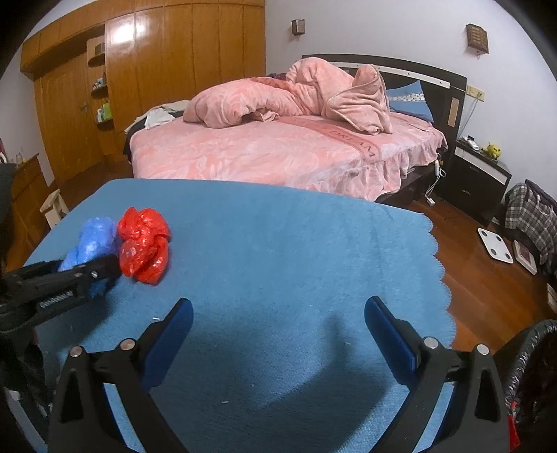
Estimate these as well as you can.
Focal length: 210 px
<question>distance from camera to the spot at (323, 299)?</question>
<answer>Roughly 15.6 cm.</answer>
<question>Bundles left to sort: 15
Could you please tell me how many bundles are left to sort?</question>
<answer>15 bundles</answer>
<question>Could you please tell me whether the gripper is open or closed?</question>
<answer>The gripper is open.</answer>
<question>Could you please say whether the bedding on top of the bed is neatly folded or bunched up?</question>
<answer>Bunched up.</answer>
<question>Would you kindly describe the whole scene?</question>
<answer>This is a bedroom with a blue surface in the foreground, on which a crumpled red bundle and a crumpled blue one sit at the left. Behind it is a bed with pink bedding, with a wooden wardrobe to the left and a dark nightstand to the right. Black gripper fingers and part of a black device appear at the edges of the view.</answer>
<question>Need depth of the blue bag at pixel (94, 240) from the camera.</question>
<answer>Roughly 13.9 cm.</answer>
